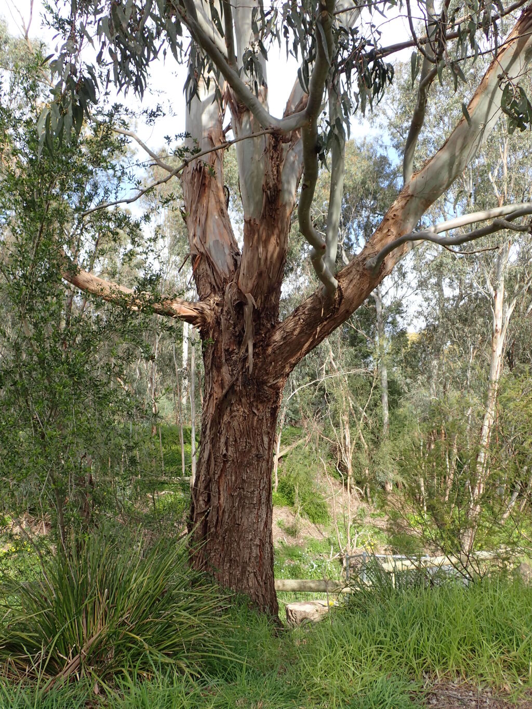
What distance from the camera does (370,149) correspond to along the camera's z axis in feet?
60.8

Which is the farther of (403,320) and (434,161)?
(403,320)

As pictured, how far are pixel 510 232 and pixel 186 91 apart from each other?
11.4m

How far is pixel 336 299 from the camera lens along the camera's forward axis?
151 inches

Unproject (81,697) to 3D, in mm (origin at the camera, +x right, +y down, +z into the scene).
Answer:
(-764, 1423, 2336)

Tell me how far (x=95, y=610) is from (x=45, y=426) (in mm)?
976

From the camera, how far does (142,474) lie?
3.63 m

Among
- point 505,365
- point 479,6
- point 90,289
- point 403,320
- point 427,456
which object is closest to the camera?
point 479,6

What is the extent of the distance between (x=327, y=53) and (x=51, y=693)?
285cm

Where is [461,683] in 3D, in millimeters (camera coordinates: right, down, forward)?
(918, 1551, 2650)

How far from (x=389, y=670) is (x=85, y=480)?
75.3 inches

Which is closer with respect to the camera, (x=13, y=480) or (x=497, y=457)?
(x=13, y=480)

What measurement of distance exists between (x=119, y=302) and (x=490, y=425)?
394cm

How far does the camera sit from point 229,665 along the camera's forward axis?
2.92m

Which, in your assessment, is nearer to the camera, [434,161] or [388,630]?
[388,630]

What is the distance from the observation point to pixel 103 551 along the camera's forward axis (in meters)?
2.98

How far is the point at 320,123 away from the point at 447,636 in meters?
2.90

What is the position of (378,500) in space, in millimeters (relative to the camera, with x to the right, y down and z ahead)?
(1164, 1503, 5797)

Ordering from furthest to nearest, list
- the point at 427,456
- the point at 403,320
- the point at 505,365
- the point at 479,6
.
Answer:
the point at 403,320 → the point at 505,365 → the point at 427,456 → the point at 479,6

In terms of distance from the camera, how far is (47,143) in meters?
2.96

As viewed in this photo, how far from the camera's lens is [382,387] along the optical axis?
15930 millimetres

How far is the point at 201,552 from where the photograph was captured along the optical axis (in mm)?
4125

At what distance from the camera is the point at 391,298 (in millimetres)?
18578
